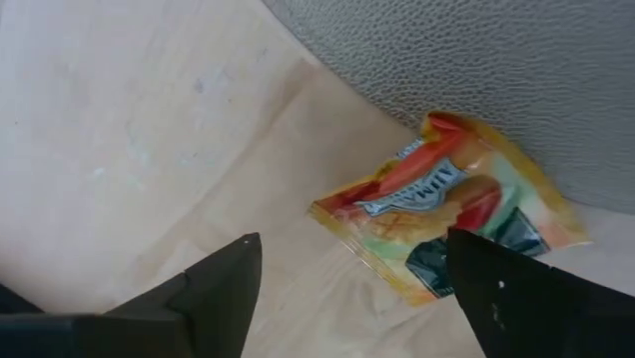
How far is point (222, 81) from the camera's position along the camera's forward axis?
0.357ft

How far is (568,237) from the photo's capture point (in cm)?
10.5

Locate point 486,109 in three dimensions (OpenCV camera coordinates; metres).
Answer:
(0.050, -0.021, 0.095)

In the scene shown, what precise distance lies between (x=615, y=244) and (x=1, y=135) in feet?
0.807

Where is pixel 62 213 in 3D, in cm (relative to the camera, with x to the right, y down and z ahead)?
(-12.6, 1.7, 16.0)

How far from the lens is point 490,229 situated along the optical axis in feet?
0.340

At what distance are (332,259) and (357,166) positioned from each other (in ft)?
0.151

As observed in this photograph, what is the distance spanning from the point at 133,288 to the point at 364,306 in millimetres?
128

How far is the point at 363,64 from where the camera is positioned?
97 mm

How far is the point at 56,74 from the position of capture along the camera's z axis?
0.397 ft

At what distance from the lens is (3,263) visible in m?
0.193

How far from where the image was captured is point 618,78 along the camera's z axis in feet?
0.277

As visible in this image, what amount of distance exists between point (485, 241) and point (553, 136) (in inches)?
1.51

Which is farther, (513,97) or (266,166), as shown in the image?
(266,166)

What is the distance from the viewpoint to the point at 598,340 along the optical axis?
0.052 m

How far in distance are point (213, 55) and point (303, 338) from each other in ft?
0.466

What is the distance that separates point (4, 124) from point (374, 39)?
0.158 m

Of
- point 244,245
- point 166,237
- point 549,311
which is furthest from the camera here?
point 166,237

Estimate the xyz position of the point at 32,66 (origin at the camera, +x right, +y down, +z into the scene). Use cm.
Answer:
(-10.7, -4.2, 12.2)

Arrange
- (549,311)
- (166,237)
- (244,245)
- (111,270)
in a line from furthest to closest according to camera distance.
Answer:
(111,270)
(166,237)
(244,245)
(549,311)

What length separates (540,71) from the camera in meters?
0.087

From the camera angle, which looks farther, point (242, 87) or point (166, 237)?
point (166, 237)
